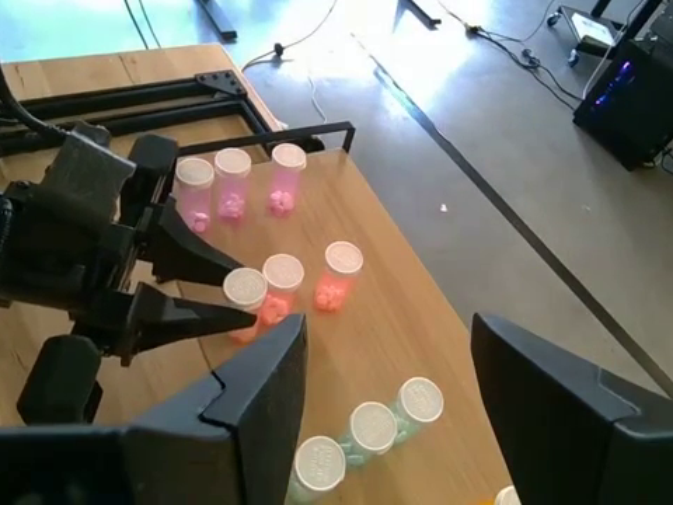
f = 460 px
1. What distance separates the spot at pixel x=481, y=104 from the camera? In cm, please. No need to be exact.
Approx. 240 centimeters.
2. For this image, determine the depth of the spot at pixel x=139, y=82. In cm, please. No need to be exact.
Approx. 66 centimeters.
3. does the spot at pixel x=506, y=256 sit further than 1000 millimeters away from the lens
Yep.
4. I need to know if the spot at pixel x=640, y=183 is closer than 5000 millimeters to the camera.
Yep.
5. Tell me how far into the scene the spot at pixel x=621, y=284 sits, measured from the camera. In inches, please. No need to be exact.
Approx. 74 inches.
